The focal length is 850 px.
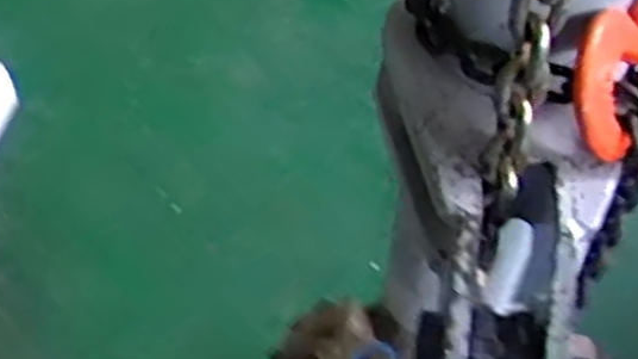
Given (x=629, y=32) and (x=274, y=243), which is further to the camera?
(x=274, y=243)

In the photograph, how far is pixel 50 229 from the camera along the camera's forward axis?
1918mm

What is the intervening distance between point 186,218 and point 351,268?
0.394 meters

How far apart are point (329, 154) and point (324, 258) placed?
24.0cm

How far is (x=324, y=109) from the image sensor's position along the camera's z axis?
74.30 inches

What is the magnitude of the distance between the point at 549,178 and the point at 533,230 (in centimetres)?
5.3

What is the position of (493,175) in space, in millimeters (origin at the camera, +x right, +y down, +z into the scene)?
(115, -2, 560)

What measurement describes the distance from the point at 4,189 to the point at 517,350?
155.4 centimetres

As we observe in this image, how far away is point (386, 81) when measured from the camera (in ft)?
2.109

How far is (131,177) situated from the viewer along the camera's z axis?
1.921 meters

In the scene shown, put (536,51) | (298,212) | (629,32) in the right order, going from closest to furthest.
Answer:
(536,51) < (629,32) < (298,212)

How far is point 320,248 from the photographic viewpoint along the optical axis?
1822mm

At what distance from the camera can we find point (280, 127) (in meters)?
1.827

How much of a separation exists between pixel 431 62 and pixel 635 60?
5.48 inches

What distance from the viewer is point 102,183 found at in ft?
6.349

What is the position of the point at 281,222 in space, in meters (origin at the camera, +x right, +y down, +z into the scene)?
(-0.080, 0.092, 1.833)

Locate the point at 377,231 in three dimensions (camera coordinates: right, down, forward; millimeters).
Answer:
(118, 105, 1706)

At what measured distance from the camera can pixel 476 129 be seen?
22.88 inches

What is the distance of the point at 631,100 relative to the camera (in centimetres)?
55.6

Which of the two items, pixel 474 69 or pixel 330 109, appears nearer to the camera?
pixel 474 69

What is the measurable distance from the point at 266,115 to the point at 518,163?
4.211 ft

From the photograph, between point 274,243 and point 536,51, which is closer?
point 536,51

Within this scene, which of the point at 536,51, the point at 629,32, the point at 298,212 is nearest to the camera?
the point at 536,51
